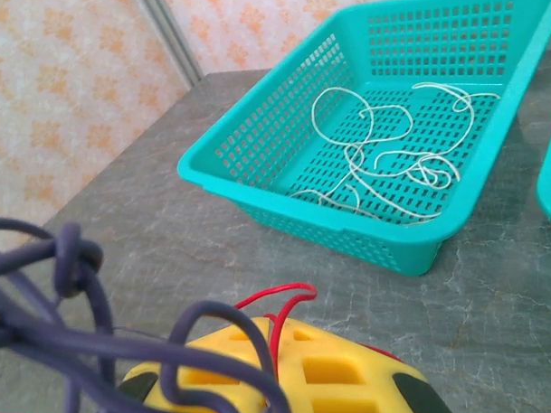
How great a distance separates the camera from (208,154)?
35.9cm

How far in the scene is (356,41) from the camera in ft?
1.591

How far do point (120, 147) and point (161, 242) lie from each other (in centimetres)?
36.5

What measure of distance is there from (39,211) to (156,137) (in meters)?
0.241

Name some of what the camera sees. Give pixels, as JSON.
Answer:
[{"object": "red cable", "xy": [284, 318]}, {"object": "thick purple arm cord", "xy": [80, 331]}, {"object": "cream-white cable", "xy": [396, 152]}]

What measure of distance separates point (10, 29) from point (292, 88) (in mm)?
464

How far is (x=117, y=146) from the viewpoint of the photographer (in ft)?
2.326

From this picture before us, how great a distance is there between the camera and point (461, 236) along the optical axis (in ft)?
0.992

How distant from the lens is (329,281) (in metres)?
0.319

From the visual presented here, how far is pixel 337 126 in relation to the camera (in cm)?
47.2

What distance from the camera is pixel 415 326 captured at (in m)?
0.266

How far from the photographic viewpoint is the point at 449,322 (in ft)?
0.852

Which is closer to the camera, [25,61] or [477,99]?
[477,99]

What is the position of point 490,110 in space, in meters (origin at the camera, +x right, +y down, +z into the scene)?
(0.239, -0.106, 0.388)

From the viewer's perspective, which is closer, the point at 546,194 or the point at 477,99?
the point at 546,194

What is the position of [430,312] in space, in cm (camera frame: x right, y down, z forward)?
(11.8, 8.1, 27.0)

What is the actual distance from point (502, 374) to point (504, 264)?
84 mm
